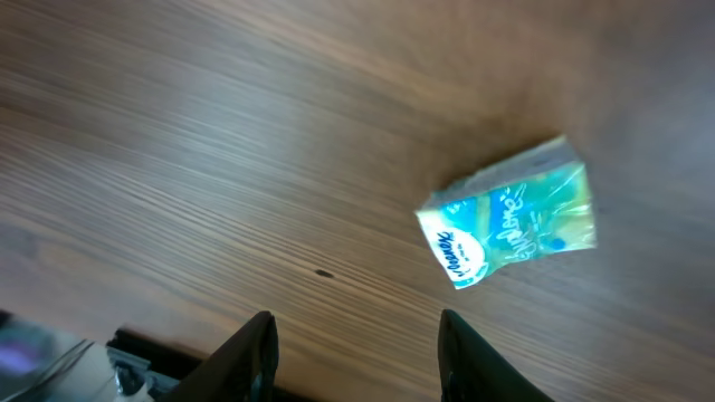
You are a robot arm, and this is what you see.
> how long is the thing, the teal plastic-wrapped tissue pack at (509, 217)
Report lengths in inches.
Roughly 3 inches.
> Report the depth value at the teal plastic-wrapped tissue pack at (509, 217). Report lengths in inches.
Roughly 6 inches.
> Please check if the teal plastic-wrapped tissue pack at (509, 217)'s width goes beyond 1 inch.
Yes.
